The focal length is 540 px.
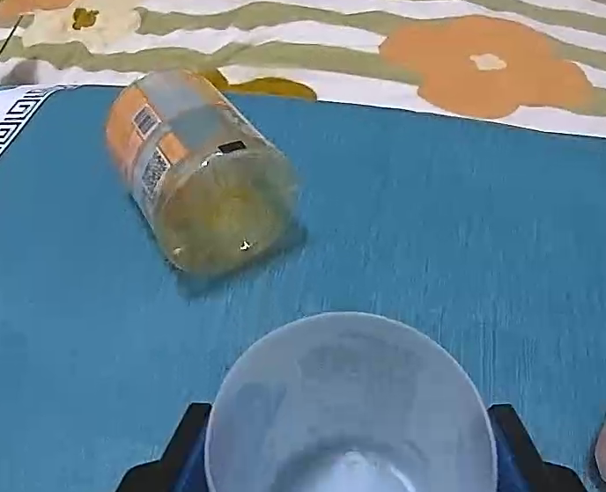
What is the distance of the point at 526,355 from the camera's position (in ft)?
0.627

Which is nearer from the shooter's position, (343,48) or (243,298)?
(243,298)

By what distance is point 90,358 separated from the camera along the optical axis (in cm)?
19.9

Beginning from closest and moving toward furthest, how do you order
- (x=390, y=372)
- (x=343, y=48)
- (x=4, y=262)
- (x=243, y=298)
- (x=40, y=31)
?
(x=390, y=372)
(x=243, y=298)
(x=4, y=262)
(x=343, y=48)
(x=40, y=31)

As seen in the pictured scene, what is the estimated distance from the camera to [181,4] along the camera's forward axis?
84.4cm

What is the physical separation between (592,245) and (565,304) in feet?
0.137

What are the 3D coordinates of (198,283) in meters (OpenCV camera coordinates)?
(-0.043, 0.015, 0.221)

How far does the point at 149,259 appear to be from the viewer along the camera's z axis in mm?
232

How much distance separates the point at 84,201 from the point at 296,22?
592 mm

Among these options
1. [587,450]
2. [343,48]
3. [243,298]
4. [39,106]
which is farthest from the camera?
[343,48]

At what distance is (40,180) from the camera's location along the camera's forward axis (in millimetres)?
274

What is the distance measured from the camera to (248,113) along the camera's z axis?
0.992ft

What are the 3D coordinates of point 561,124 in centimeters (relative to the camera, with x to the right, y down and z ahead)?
(30.5, -14.9, 58.3)

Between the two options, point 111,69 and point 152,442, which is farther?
point 111,69

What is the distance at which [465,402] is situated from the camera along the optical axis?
10.3 cm

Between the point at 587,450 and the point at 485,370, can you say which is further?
the point at 485,370

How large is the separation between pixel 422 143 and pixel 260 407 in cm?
20.0

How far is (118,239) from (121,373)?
0.070 metres

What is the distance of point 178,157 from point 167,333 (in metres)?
0.068

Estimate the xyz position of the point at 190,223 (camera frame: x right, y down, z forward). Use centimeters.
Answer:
(-4.1, -0.9, 19.6)

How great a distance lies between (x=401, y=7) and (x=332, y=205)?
0.653 metres

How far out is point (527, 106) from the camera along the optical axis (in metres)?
0.609

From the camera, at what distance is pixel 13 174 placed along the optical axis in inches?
10.99
